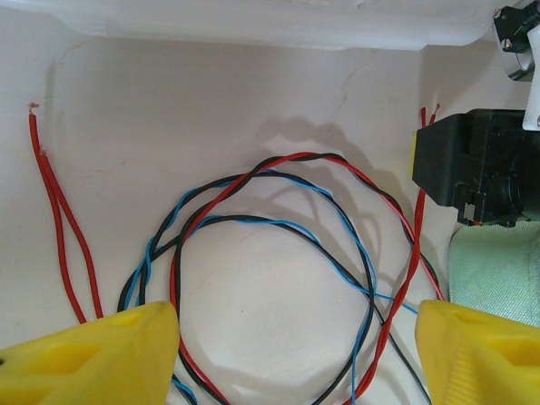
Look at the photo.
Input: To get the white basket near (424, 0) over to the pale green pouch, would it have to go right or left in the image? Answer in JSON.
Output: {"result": "right"}
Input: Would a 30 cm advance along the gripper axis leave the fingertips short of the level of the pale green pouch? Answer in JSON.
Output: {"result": false}
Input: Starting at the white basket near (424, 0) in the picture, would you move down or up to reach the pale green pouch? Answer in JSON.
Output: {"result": "down"}
